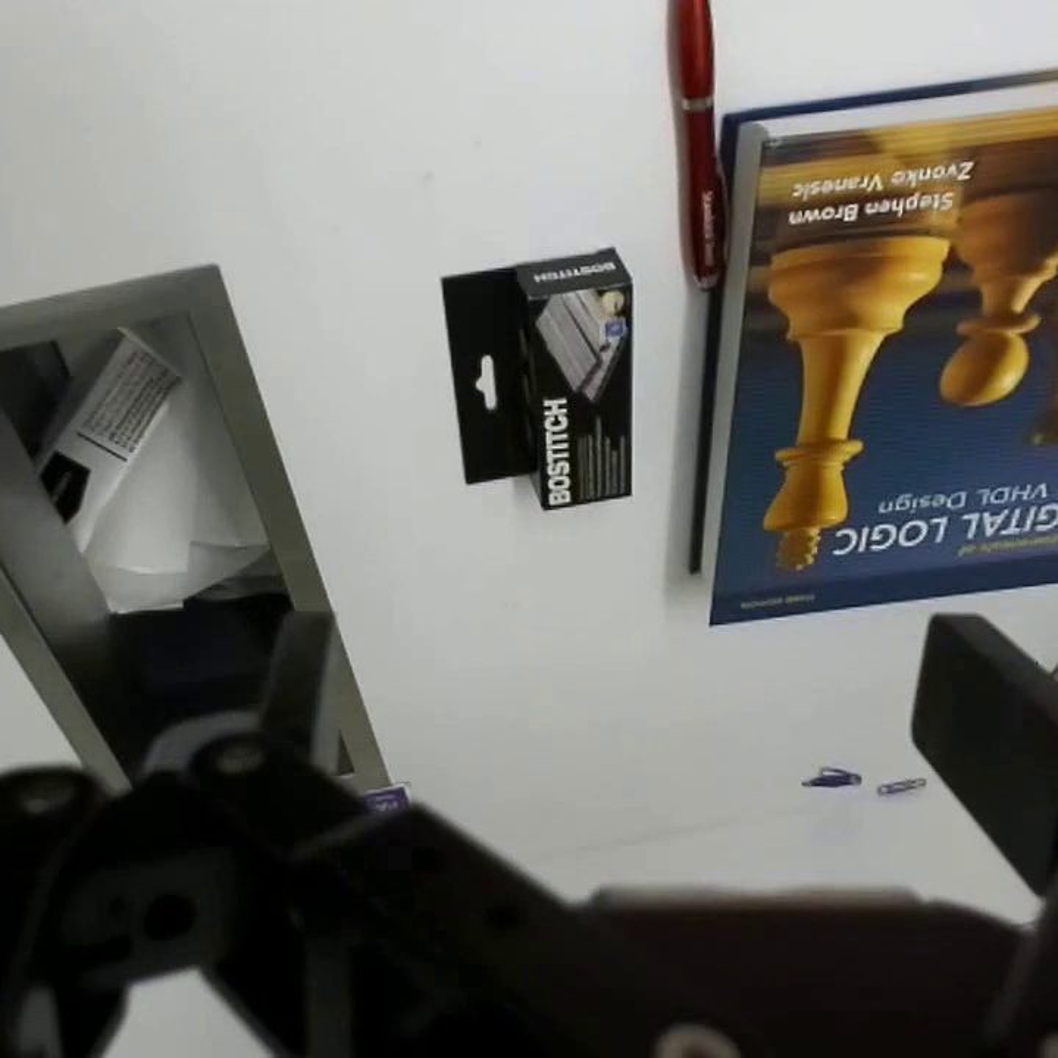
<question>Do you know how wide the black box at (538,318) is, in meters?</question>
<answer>About 0.08 meters</answer>
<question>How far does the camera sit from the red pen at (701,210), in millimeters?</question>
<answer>About 430 millimeters</answer>
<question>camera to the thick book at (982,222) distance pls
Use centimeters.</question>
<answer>About 40 centimeters</answer>
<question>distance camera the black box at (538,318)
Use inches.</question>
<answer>About 17 inches</answer>
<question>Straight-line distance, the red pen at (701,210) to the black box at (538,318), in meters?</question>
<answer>About 0.08 meters</answer>
